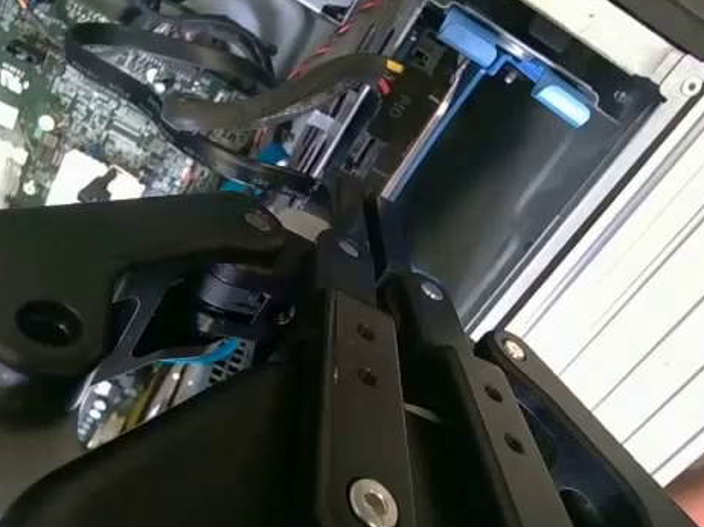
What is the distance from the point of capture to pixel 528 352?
122 mm

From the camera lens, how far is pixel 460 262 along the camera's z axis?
0.233 meters

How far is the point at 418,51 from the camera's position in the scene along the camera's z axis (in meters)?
0.170

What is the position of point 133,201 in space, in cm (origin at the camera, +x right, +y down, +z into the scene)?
(-3.6, -1.0, 9.8)

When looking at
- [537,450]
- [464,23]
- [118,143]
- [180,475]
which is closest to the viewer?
[180,475]

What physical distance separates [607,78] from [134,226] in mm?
137

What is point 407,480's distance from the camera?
0.238 ft

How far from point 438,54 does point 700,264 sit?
0.276 m

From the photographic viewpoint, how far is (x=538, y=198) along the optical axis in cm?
20.7

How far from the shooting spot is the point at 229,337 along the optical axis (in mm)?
110

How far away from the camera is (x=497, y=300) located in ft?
0.635

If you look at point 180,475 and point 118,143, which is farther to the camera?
point 118,143

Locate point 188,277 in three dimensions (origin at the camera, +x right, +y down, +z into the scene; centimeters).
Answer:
(-2.9, 0.2, 10.4)

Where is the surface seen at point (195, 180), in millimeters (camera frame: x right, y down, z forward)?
(-85, -45, 322)

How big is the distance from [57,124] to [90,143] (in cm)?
2.0

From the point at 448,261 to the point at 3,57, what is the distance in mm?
247

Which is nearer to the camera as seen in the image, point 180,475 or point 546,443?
point 180,475

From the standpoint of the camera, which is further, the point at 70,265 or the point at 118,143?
the point at 118,143

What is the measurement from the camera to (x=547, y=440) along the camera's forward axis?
108 millimetres

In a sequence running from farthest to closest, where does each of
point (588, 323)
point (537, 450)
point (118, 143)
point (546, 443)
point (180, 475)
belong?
point (588, 323) > point (118, 143) > point (546, 443) > point (537, 450) > point (180, 475)

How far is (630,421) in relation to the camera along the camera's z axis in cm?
42.8

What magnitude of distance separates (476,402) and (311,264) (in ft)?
0.130

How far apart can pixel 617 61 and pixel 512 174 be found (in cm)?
8.1
